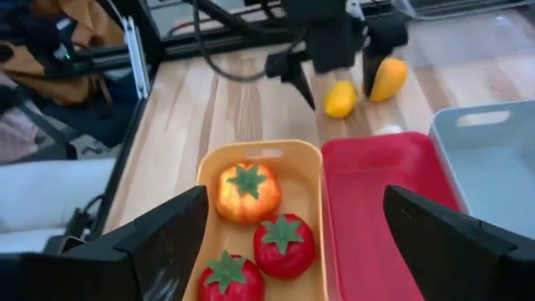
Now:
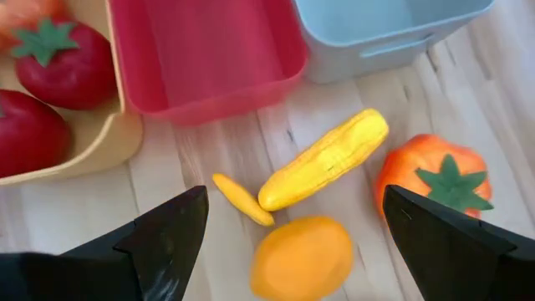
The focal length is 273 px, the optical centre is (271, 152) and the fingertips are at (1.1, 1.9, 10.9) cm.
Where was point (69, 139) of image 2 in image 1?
[263, 298]
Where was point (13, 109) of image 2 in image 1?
[251, 277]
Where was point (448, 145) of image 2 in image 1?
out of view
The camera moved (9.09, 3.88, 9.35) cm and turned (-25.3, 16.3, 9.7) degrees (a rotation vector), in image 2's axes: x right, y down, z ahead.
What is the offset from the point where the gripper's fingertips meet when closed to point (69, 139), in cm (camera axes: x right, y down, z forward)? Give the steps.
In image 1: (263, 298)
Lens distortion: small
With the camera's turn undone = (263, 298) rotated by (25.3, -16.3, -9.7) degrees = (201, 174)
Shift in x = 201 - 69 = 132 px
Pixels from centre = 201 - 271 = -70 px
Depth = (focal length · move right - pixels from centre · move ahead) / shift = (273 · 9.09 - (-70) · 9.35) / 132 = (2481.57 - (-654.5)) / 132 = 3136.07 / 132 = 23.8 cm
Right of the camera ≈ -17.8 cm
Down from the camera ≈ -1.2 cm
From the fingertips = (right, down, depth) - fingertips = (-17.8, -1.2, 23.8) - (1.1, 1.9, 10.9) = (-18.9, -3.1, 12.9) cm
Between the fingers? no
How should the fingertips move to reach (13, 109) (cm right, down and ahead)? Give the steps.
In image 1: (251, 277)
Lens distortion: small
With the camera's turn undone = (251, 277) rotated by (25.3, -16.3, -9.7) degrees = (185, 159)
Shift in x = 185 - 13 = 172 px
Pixels from centre = 185 - 271 = -86 px
Depth = (focal length · move right - pixels from centre · move ahead) / shift = (273 · 9.09 - (-86) · 9.35) / 172 = (2481.57 - (-804.1)) / 172 = 3285.67 / 172 = 19.1 cm
Right of the camera ≈ -18.3 cm
Down from the camera ≈ -3.1 cm
From the fingertips = (right, down, depth) - fingertips = (-18.3, -3.1, 19.1) - (1.1, 1.9, 10.9) = (-19.4, -5.0, 8.2) cm
Between the fingers? no
